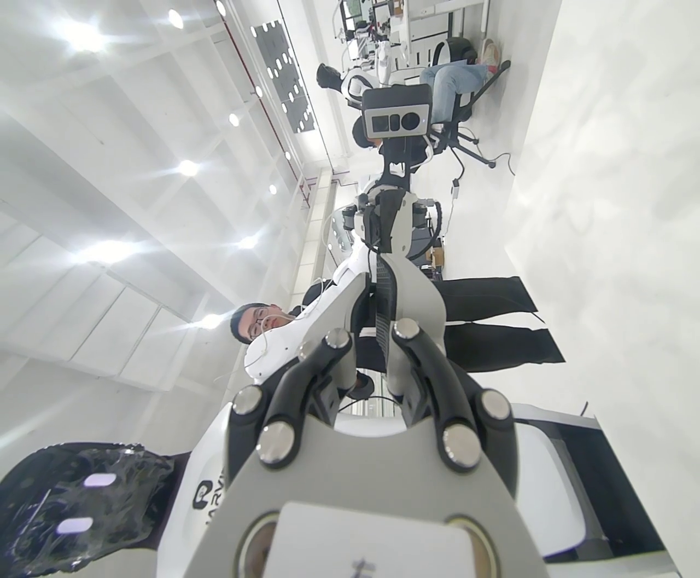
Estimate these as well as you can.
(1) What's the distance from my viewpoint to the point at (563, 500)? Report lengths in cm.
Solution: It's about 34.0 cm away.
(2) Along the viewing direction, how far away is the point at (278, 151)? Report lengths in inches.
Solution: Depth: 213.9 in.
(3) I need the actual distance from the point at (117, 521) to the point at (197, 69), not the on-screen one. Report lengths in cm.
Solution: ~541.0 cm
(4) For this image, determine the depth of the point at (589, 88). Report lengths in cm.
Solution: It's 26.9 cm away.
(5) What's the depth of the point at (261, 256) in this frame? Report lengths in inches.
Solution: It's about 184.3 in away.
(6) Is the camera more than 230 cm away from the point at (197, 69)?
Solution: Yes
